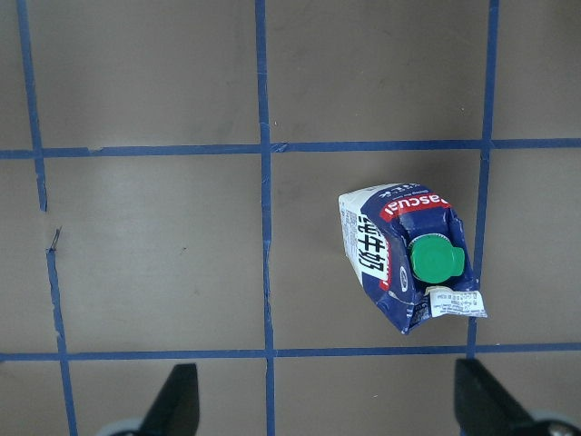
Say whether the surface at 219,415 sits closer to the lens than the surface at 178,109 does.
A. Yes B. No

B. No

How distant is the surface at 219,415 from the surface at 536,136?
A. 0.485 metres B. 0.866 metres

A. 0.485 metres

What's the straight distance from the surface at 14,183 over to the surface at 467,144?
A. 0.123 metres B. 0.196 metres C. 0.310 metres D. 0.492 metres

D. 0.492 metres

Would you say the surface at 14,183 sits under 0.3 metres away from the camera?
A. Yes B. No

B. No

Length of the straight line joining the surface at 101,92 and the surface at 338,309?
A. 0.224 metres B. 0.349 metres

B. 0.349 metres

